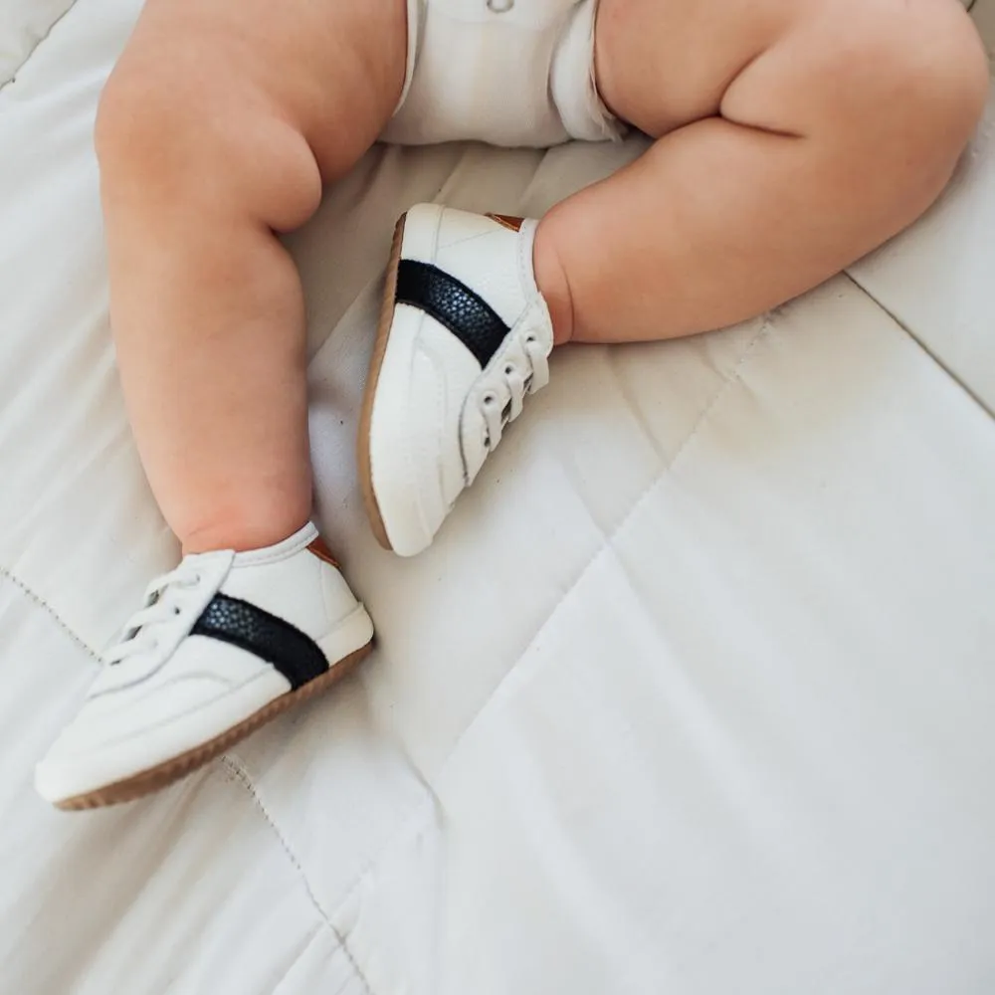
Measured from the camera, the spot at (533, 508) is 19.8 inches away.
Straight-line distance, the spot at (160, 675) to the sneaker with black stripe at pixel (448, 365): 5.3 inches.
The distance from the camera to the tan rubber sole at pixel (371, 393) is 19.1 inches.
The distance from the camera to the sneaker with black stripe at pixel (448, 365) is 19.2 inches.
